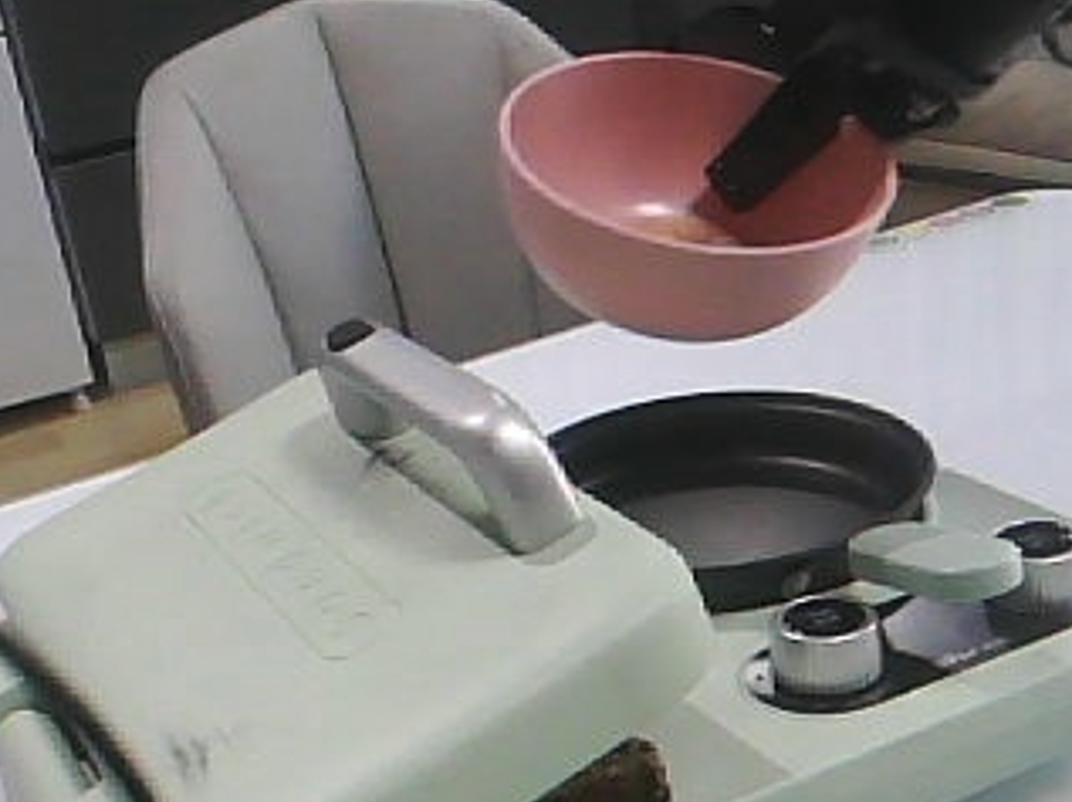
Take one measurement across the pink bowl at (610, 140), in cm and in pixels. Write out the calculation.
True size ≈ 12.4 cm
Edges: (506, 182), (883, 213)
Size in the image = √((883 - 506)² + (213 - 182)²) = 378 px
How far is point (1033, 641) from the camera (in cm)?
52.7
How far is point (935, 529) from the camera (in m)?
0.524
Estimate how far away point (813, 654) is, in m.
0.506
